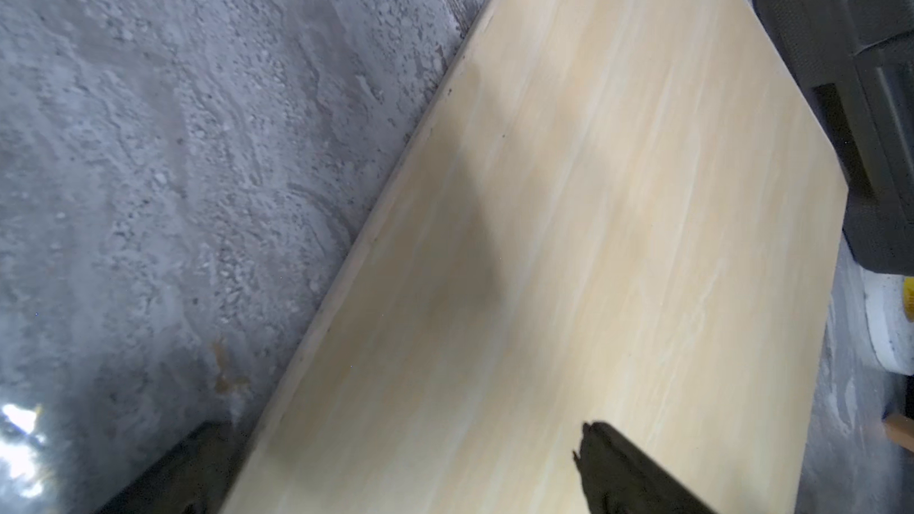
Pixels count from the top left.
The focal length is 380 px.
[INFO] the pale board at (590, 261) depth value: 14.7 cm
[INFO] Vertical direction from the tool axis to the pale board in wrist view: Up
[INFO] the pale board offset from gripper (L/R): 7.2 cm right
